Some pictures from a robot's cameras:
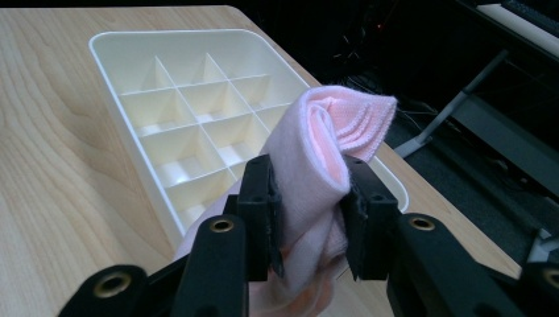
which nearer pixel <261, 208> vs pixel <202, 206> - pixel <261, 208>
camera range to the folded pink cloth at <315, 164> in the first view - 0.079 meters
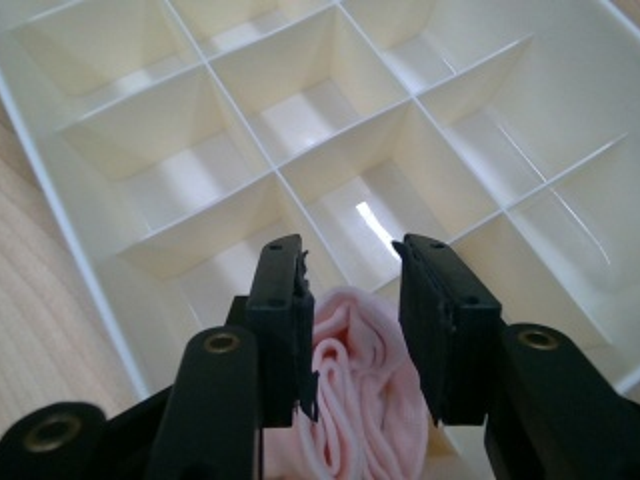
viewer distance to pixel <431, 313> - 0.079 meters
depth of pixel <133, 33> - 0.213 meters
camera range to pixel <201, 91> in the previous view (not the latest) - 0.330 meters
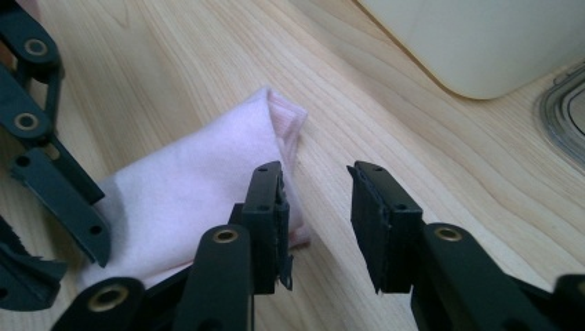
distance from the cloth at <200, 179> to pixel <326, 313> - 0.068 meters
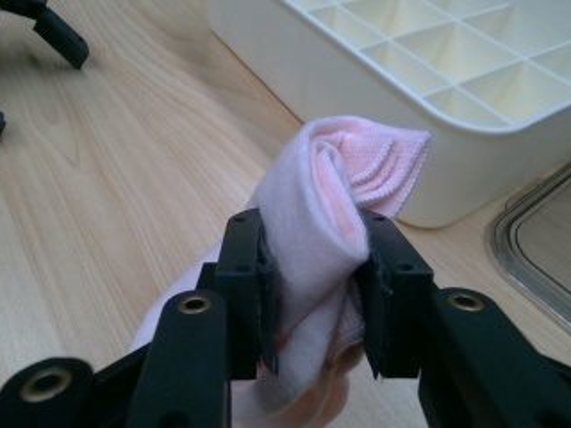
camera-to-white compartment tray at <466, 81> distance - 0.229 meters
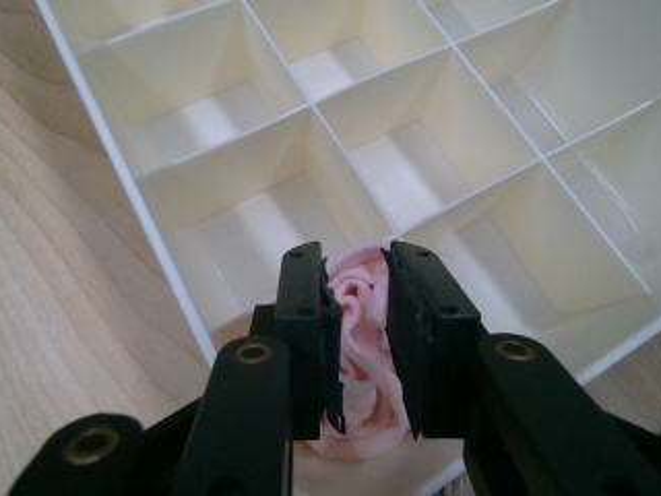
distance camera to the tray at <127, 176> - 0.114 meters
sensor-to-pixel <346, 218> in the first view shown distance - 0.084 meters
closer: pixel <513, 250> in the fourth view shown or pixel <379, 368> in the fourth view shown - pixel <379, 368> in the fourth view shown
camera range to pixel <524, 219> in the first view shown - 1.519 meters
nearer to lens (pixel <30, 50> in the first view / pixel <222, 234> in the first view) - pixel <222, 234> in the first view
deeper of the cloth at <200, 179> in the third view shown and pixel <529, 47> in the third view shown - pixel <529, 47> in the third view shown
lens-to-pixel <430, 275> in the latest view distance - 0.087 meters
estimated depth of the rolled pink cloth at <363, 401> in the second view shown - 0.136 meters
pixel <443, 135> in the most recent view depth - 0.208 meters
